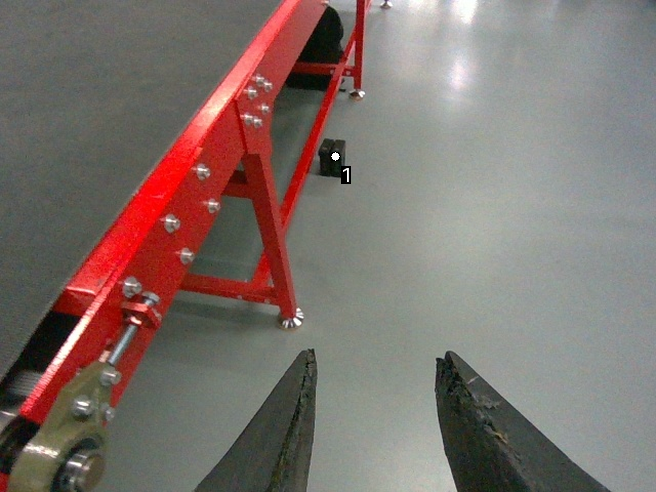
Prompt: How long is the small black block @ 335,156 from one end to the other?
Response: Roughly 0.5 feet

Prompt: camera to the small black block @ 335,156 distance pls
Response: Roughly 5.3 feet

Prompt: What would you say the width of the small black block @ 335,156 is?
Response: Roughly 0.3 feet

